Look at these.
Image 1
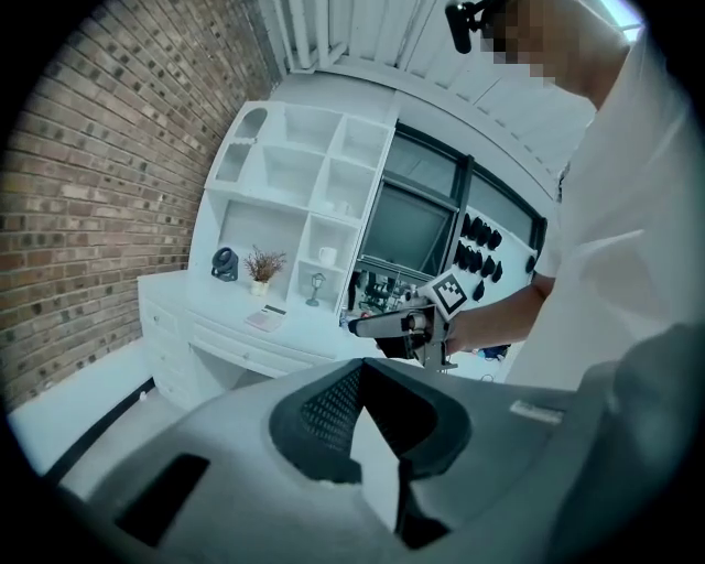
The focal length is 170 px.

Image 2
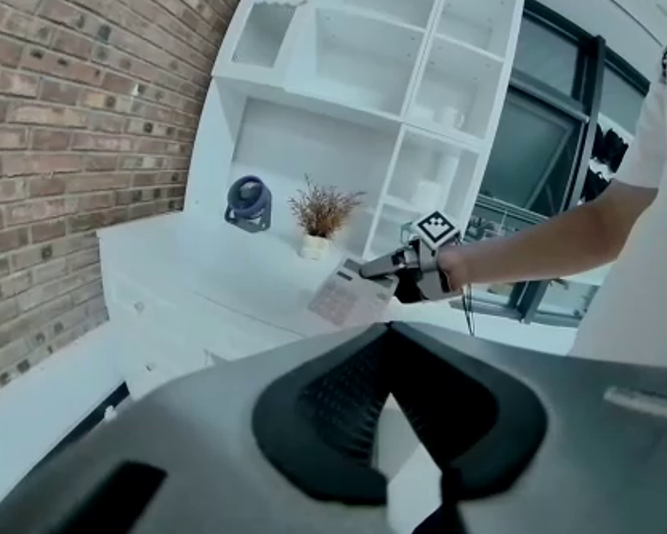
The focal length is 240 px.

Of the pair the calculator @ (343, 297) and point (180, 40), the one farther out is point (180, 40).
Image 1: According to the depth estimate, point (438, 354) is twenty-four centimetres from the camera.
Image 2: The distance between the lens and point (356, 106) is sixty-three centimetres.
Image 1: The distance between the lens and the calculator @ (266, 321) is fifty-eight centimetres.
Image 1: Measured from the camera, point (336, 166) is eighty-five centimetres away.
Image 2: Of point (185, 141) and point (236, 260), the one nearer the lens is point (236, 260).
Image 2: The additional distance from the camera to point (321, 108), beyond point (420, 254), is thirty-seven centimetres.
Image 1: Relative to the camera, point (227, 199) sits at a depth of ninety-three centimetres.
